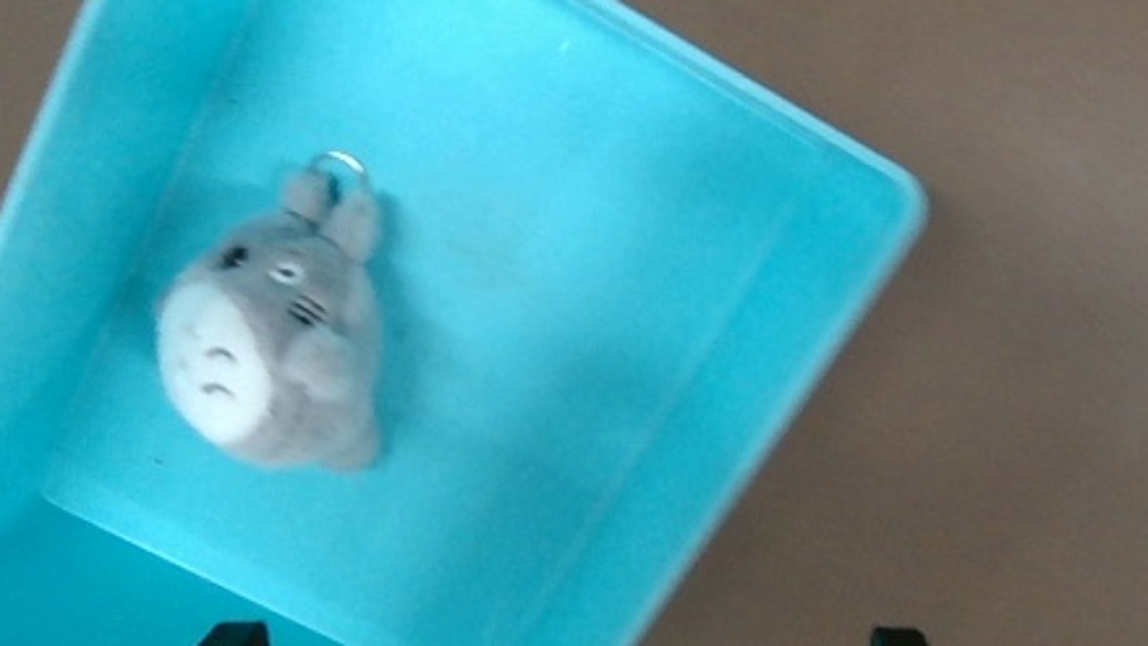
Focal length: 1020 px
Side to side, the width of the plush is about 78mm.
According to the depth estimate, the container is 419mm from the camera.
